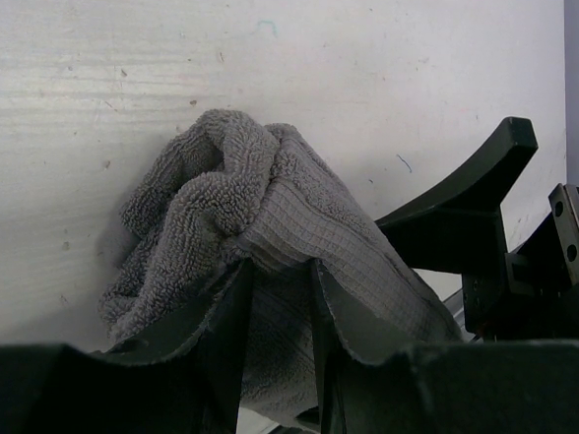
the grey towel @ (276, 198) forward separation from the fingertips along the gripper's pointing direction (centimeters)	1.2
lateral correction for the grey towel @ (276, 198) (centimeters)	left: 0.1
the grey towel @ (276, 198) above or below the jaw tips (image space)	above
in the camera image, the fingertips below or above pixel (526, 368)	above
